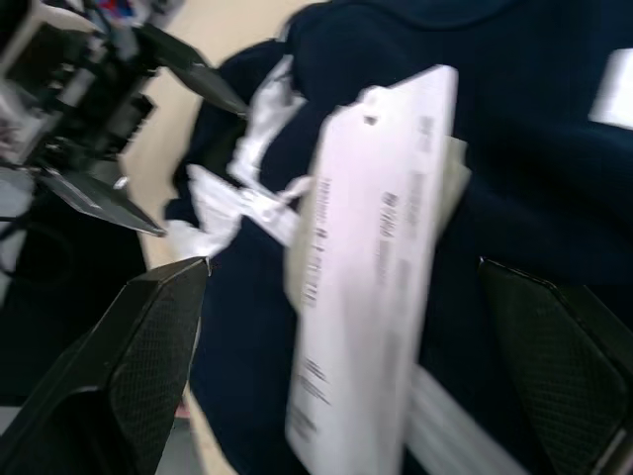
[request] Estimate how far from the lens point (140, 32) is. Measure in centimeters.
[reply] 19.0 cm
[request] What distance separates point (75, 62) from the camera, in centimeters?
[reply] 17.8 cm
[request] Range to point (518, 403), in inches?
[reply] 3.4 in
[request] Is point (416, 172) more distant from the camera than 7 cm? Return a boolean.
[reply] true
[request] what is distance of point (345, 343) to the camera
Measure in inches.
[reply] 4.3 in
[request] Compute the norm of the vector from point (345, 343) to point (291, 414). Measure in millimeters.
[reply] 32 mm
